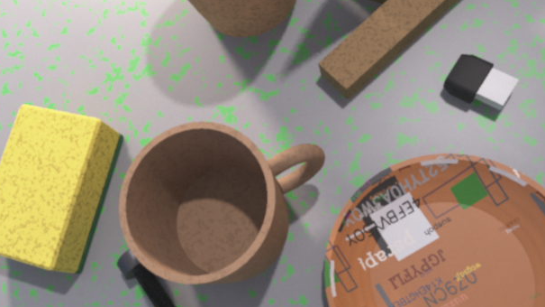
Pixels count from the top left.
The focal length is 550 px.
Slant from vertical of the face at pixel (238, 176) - 90°
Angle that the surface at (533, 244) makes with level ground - 32°
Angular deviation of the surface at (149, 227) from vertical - 3°
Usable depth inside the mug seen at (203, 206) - 7.1 centimeters
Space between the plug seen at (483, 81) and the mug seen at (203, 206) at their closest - 9.2 centimeters
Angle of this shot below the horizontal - 71°
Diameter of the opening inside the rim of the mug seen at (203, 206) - 7.9 centimeters
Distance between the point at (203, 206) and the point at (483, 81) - 19.0 centimeters
